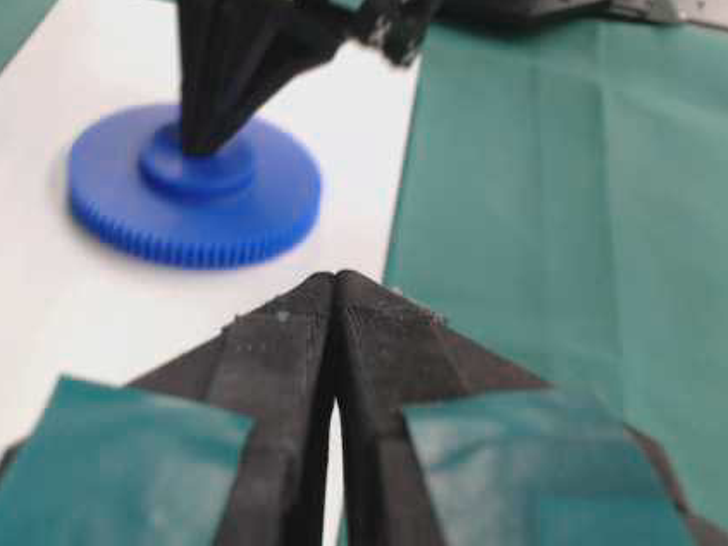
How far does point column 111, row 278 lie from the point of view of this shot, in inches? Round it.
17 in.

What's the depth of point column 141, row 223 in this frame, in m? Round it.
0.45 m.

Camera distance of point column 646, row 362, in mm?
464 mm.

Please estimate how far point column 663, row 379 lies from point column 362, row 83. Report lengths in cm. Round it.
24 cm.

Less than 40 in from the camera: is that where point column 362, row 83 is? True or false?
True.

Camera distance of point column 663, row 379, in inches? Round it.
18 in.

